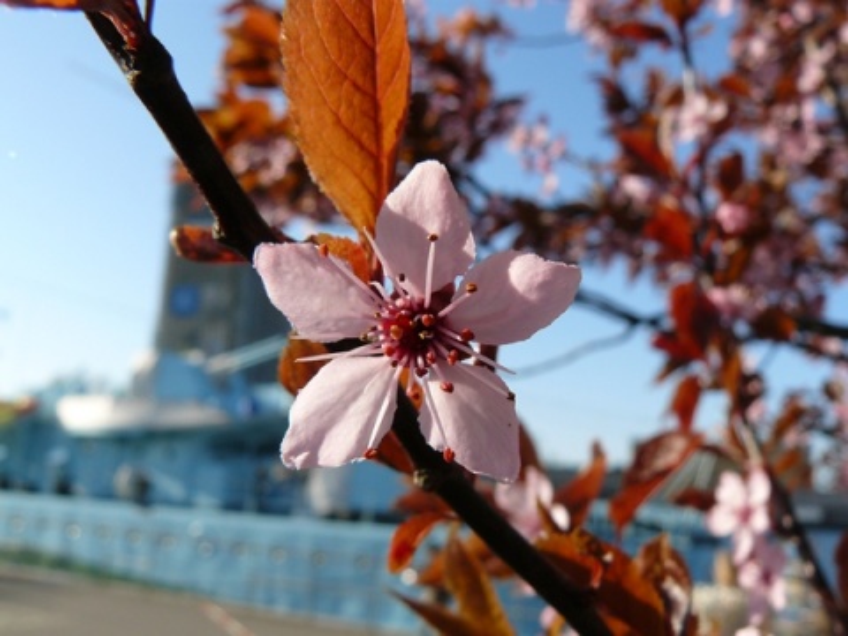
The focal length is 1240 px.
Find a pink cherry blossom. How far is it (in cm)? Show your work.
Position in the image: (414, 331)
Edge pixels: (290, 465), (499, 253)
Size in pixels = √((499 − 290)² + (465 − 253)²) = 298 px
Physical size ≈ 2.2 cm
Distance = focal length × physical size / size in pixels = 1240 × 2.2 / 298 = 9.2 cm
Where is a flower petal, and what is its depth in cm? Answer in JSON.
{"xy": [421, 221], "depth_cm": 8.9}
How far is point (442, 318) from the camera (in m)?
0.094
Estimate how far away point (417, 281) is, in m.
0.093
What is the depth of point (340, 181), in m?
0.092
